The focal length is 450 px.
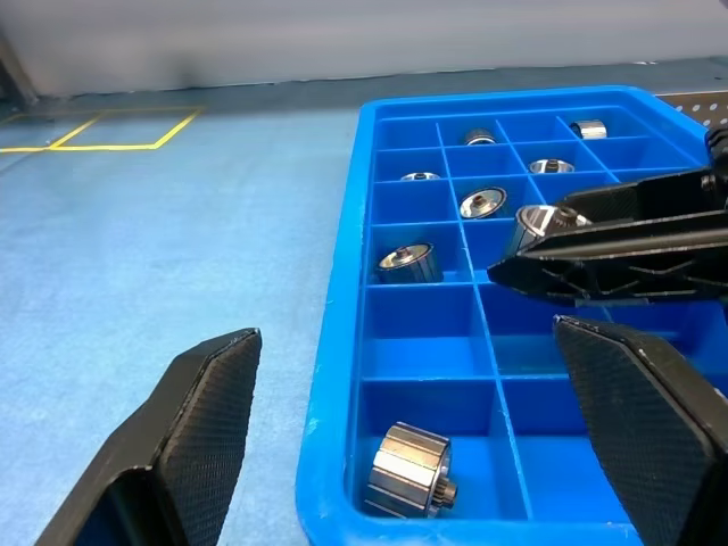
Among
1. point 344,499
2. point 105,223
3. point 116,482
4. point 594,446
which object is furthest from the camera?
point 105,223

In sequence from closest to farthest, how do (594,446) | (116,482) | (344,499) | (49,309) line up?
(116,482) → (594,446) → (344,499) → (49,309)

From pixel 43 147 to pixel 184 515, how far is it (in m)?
0.646

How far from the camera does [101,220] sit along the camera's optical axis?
15.41 inches

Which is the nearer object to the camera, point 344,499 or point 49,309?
point 344,499

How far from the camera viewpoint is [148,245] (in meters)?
0.354

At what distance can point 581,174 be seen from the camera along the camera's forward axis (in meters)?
0.292

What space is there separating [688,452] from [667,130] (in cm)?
33.5

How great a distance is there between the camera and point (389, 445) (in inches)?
6.38

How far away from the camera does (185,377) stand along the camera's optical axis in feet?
0.241

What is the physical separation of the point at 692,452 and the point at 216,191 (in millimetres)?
414

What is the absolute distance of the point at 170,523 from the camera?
0.062m

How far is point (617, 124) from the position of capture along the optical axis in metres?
0.375

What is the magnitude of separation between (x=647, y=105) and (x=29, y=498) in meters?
0.461

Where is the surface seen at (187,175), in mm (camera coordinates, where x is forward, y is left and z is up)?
(450, 178, 102)

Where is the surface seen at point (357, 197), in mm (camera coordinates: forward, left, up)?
(278, 4, 49)

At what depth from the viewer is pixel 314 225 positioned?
1.179ft

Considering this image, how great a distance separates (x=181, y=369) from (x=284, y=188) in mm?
356

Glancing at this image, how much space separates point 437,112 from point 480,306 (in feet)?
0.782

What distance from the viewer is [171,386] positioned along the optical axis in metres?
0.072

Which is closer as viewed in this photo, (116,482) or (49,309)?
(116,482)

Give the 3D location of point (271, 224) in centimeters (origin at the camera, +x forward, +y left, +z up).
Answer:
(36.7, 7.6, 4.2)

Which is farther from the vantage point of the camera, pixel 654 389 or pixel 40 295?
pixel 40 295
